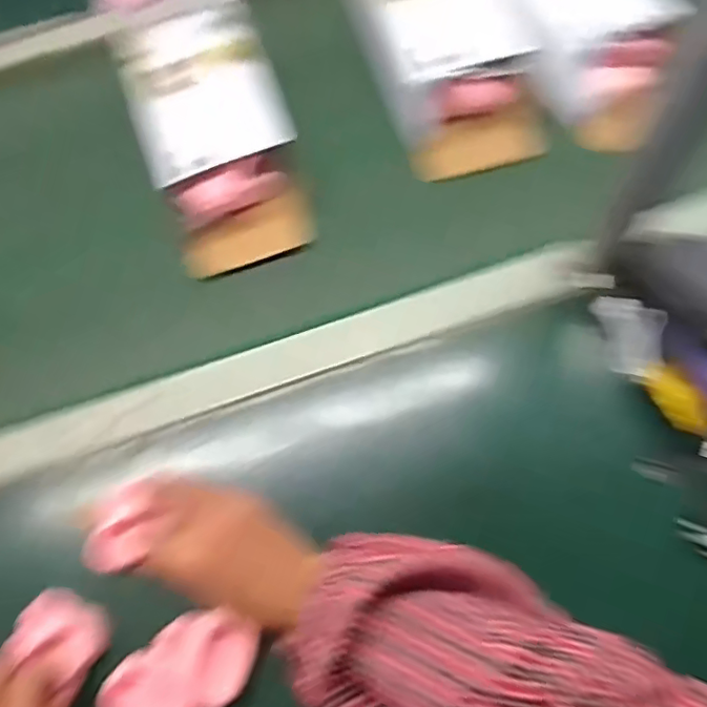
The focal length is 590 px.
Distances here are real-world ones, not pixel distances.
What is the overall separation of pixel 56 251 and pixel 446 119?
0.417m

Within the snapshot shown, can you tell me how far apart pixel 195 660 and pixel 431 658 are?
0.157m

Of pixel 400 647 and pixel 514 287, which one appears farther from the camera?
pixel 514 287

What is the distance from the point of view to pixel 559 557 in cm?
78.6

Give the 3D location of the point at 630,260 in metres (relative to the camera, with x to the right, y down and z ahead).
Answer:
(0.220, -0.073, 0.470)

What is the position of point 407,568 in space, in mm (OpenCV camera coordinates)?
(33, 133, 355)

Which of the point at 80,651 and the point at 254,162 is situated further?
the point at 254,162

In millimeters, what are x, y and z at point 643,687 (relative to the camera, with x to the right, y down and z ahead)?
(153, 177, 296)

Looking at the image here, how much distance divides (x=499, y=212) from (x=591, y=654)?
0.659 m

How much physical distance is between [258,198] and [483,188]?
431 millimetres

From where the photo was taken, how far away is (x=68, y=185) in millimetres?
627

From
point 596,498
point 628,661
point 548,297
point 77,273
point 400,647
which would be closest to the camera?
point 628,661

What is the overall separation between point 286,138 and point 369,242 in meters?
0.388

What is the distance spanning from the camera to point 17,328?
61.8 centimetres

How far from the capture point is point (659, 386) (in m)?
0.428

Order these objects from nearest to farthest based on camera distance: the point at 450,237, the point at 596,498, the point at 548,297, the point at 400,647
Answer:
the point at 400,647, the point at 548,297, the point at 596,498, the point at 450,237

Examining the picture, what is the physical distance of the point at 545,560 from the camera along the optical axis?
797 mm

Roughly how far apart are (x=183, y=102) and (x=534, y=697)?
533mm

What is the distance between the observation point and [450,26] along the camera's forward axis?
0.567 meters

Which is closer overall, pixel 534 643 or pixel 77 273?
pixel 534 643

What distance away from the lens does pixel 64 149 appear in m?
0.617

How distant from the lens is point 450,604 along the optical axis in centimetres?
37.1

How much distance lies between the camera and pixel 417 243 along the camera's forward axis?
88.9 cm
